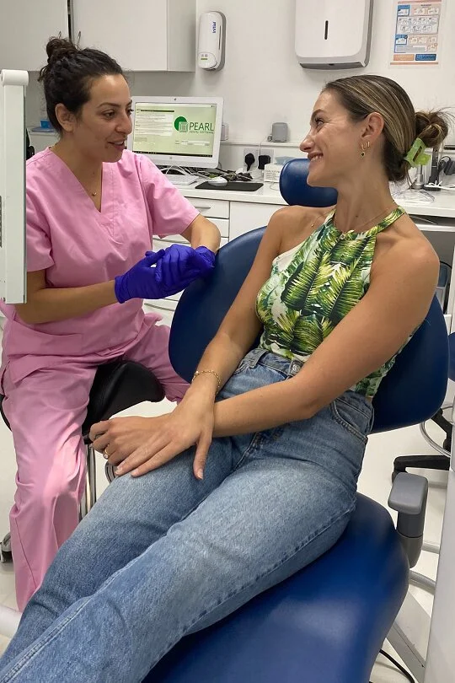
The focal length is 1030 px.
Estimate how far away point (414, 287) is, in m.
2.302
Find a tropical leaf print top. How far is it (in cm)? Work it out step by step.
Position in the image: (318, 291)
Edge pixels: (286, 357), (398, 207)
Apparent span = √((398 - 286)² + (357 - 207)²) = 187 px
Actual span ≈ 45.0 cm
Depth = focal length × actual span / apparent span = 1030 × 45.0 / 187 = 247.9 cm
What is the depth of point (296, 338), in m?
2.493
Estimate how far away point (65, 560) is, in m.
2.169
